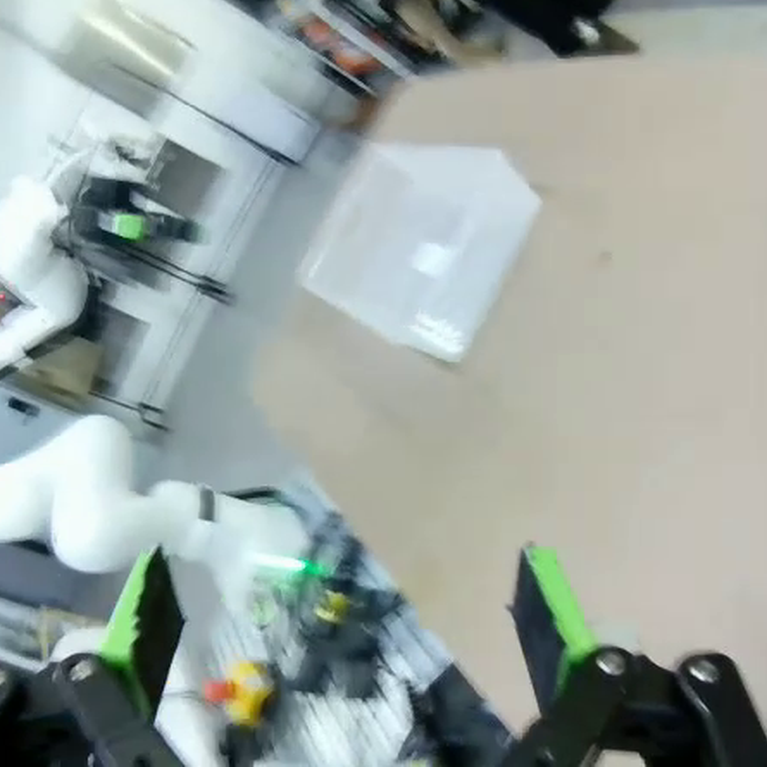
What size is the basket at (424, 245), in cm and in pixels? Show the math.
Actual span ≈ 21.3 cm
Edge pixels: (371, 330), (469, 147)
Apparent span = √((469 − 371)² + (330 − 147)²) = 208 px
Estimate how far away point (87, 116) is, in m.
3.33
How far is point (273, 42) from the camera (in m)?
3.64
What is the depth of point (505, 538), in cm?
47.9
